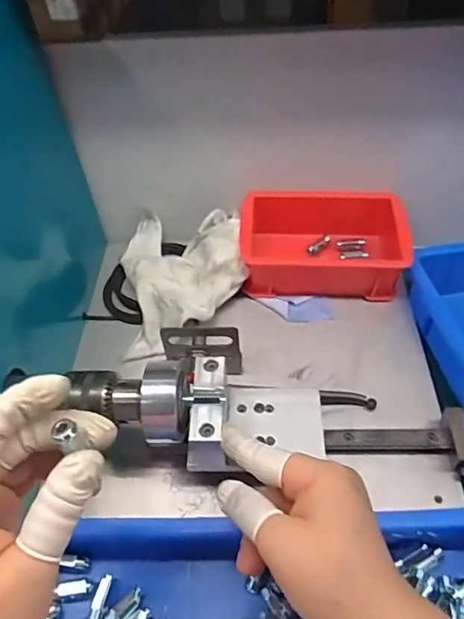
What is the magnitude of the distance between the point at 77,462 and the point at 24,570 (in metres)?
0.045

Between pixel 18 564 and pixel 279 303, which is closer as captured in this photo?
pixel 18 564

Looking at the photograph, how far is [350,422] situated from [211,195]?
26.9cm

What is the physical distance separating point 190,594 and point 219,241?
0.938 feet

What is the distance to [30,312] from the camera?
0.464 meters

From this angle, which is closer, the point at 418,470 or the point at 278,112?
the point at 418,470

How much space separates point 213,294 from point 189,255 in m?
0.059

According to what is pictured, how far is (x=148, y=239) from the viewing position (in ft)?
1.650

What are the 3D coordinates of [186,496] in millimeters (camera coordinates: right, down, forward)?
(-32, 134, 349)

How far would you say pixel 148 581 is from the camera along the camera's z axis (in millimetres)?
344

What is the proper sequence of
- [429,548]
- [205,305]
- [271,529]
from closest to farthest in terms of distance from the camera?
[271,529] → [429,548] → [205,305]

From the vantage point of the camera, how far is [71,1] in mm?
1730

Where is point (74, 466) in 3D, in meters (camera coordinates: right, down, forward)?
(-0.067, 0.067, 0.207)

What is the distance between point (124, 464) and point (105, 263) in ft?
0.736

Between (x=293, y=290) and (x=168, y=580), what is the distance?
0.840ft

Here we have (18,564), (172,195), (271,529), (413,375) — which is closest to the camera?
(18,564)

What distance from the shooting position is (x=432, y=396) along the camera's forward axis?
0.386m

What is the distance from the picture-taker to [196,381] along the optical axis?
1.070ft

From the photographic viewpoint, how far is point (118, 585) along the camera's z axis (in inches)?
13.31

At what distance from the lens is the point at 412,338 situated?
42.8cm

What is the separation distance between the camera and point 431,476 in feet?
1.140

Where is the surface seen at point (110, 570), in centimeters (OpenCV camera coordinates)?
(-8.6, 18.6, 34.6)

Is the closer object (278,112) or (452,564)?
(452,564)
